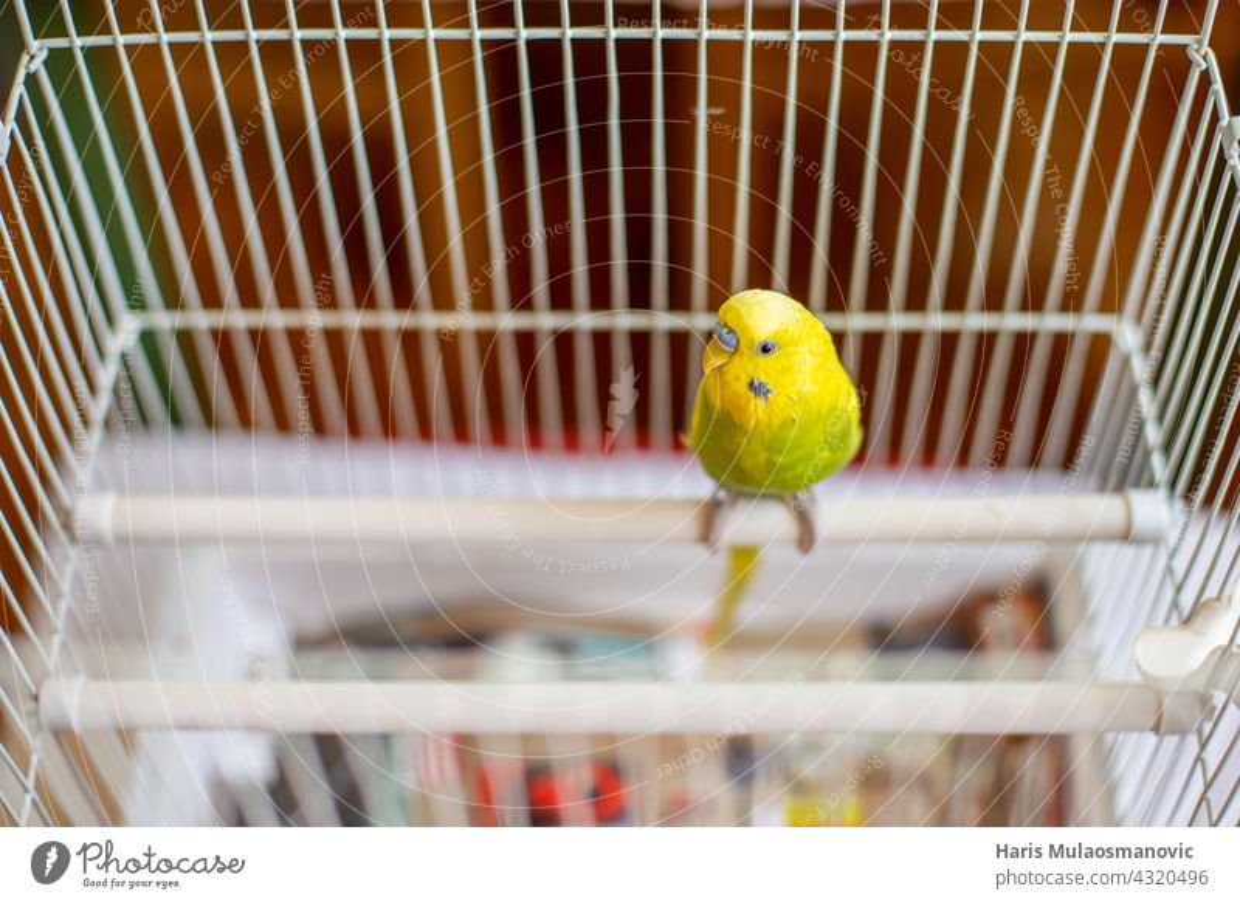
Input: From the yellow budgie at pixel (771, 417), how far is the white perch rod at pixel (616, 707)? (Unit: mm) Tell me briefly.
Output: Close to 102 millimeters.
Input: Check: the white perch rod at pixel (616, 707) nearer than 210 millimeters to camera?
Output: No
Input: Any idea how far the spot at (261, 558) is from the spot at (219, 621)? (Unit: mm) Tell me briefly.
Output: Close to 35 millimeters.
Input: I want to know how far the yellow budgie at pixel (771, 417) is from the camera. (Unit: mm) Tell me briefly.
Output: Roughly 485 millimeters from the viewpoint.
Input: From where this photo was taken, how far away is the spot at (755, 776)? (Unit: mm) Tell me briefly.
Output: 727 millimeters or so.
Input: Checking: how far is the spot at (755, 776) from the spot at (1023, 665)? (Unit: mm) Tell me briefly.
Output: Roughly 131 millimeters in a straight line.
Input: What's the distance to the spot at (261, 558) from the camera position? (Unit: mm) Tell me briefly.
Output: About 764 millimeters.
